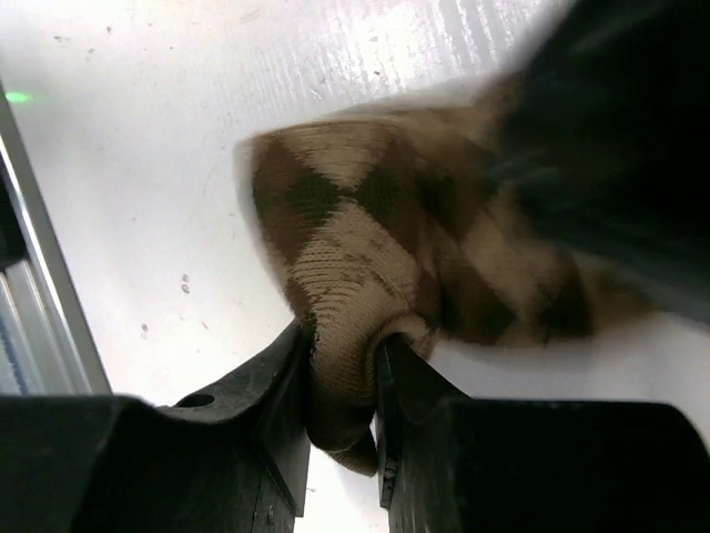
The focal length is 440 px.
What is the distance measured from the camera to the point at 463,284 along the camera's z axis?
13.2 centimetres

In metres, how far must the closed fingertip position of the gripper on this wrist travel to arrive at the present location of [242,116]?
0.090

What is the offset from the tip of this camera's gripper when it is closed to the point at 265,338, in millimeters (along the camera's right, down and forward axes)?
(-37, 13, 38)

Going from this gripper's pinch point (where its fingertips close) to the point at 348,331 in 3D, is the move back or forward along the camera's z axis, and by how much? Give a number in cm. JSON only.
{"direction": "back", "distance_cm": 4.3}

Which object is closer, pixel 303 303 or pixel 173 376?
pixel 303 303

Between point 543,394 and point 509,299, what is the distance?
0.038 m

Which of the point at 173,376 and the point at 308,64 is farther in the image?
the point at 173,376

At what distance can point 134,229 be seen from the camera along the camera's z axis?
208 mm

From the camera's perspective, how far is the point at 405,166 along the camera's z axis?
0.122 meters

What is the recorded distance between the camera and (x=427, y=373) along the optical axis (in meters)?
0.087

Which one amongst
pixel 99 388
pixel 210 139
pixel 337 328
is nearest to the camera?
pixel 337 328

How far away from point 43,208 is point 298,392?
0.234 m

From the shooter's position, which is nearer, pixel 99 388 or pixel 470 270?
pixel 470 270

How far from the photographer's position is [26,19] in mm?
212

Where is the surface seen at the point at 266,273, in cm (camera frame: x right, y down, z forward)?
(-4.0, 0.4, 18.0)

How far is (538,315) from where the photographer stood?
0.130 metres

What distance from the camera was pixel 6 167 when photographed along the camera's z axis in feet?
0.780

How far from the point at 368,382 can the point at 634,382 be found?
0.093m

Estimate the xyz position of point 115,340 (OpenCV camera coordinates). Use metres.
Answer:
(-0.133, 0.040, 0.231)

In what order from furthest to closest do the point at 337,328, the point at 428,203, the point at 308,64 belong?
the point at 308,64, the point at 428,203, the point at 337,328

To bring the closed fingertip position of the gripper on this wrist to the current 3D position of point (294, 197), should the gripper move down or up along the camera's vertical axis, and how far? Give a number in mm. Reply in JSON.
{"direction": "up", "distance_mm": 35}

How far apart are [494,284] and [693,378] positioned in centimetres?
6.2

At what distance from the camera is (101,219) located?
21.7cm

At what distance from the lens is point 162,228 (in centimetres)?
20.0

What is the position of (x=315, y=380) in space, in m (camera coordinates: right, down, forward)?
(-0.010, 0.023, 0.085)

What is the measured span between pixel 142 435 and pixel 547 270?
0.379ft

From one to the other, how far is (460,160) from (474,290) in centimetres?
3.9
